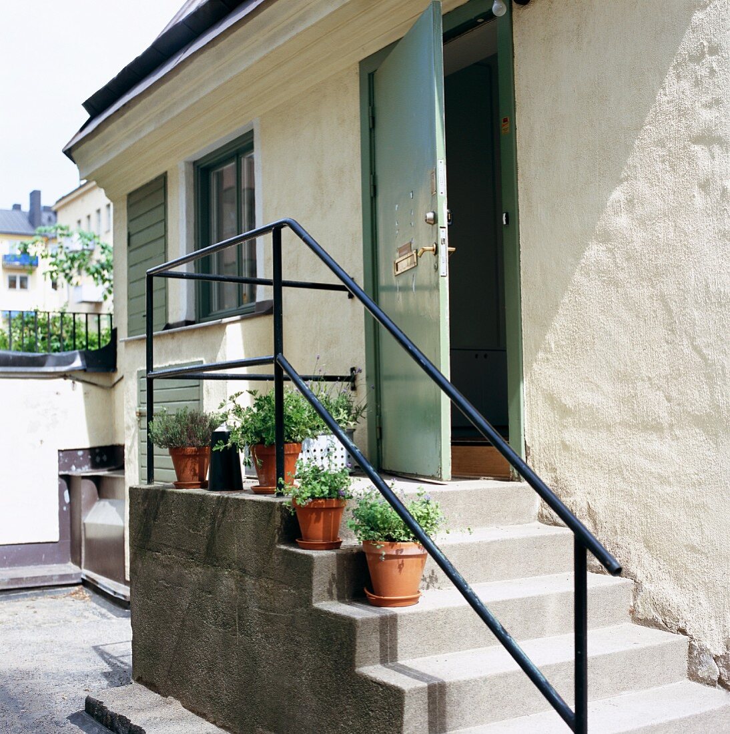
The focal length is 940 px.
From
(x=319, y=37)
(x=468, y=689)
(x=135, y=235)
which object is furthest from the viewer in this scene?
(x=135, y=235)

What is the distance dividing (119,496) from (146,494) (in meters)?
4.58

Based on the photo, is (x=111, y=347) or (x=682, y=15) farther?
(x=111, y=347)

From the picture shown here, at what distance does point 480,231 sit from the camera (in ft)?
25.1

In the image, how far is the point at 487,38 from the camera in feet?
21.8

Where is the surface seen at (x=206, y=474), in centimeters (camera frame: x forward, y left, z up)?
(495, 84, -57)

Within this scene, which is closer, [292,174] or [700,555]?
[700,555]

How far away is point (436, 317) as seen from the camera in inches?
186

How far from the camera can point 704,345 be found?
394 centimetres

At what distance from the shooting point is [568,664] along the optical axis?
3.44 meters

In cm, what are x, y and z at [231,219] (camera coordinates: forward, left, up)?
(796, 113, 126)

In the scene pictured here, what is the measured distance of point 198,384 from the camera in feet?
25.0

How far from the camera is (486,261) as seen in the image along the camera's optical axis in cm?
770

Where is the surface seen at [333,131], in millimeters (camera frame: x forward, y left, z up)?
(6477, 219, 1632)

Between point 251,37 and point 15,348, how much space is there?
962cm

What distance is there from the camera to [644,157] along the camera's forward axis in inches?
168

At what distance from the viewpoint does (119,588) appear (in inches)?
345

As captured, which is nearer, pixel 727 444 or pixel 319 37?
pixel 727 444

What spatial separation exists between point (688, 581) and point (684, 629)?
21 cm

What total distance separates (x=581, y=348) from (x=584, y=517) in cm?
82

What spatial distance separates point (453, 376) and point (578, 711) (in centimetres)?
497

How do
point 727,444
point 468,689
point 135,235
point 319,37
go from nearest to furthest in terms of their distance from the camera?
1. point 468,689
2. point 727,444
3. point 319,37
4. point 135,235

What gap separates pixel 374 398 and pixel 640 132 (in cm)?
232
